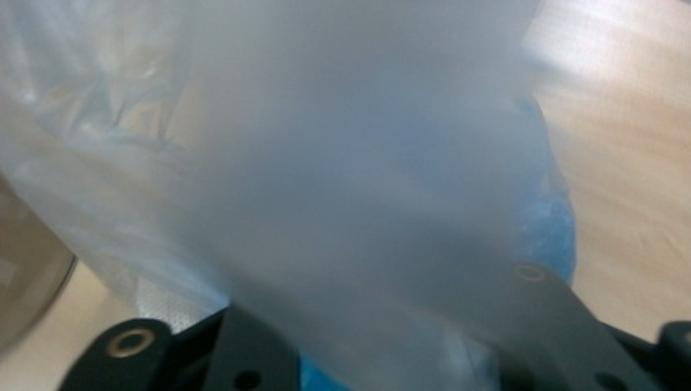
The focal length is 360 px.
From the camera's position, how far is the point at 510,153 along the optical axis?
0.219 metres

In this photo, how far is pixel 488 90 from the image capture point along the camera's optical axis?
0.788 ft

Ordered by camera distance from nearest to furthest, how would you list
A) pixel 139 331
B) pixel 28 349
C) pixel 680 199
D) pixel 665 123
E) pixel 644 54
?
pixel 139 331 → pixel 28 349 → pixel 680 199 → pixel 665 123 → pixel 644 54

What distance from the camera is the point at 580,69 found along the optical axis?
246mm

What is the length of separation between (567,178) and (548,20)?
134 millimetres

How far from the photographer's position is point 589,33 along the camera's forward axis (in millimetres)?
260

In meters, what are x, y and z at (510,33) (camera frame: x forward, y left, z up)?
(0.259, -0.122, 0.119)

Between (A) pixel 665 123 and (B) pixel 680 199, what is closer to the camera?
(B) pixel 680 199

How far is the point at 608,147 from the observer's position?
0.221m

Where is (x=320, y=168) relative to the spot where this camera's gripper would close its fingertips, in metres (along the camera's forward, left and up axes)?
(0.102, 0.024, 0.022)

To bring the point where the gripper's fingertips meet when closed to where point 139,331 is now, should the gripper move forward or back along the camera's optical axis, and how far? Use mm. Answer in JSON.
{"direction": "back", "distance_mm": 51}

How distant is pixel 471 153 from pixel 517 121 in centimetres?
4.1

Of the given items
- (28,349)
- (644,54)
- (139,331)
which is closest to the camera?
(139,331)

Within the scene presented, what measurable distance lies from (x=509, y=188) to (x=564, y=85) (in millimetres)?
93

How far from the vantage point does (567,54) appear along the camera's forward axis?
0.251m

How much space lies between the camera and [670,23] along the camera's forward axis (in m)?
0.264

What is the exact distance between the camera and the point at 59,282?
18.2cm

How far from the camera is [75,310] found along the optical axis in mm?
177

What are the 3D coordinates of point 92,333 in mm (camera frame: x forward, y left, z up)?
(173, 124, -68)

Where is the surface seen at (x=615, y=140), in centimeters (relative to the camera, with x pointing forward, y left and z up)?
(22.3, -17.2, 3.4)

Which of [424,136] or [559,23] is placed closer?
[424,136]

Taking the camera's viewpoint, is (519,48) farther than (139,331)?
Yes

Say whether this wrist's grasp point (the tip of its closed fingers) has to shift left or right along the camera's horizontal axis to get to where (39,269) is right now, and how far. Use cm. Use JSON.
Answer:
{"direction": "left", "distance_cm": 16.8}

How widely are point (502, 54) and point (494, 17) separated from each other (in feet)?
0.121

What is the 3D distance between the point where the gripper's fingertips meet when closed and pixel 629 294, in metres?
0.166

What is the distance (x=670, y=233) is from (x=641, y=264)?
0.029 m

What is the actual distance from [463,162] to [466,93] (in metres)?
0.054
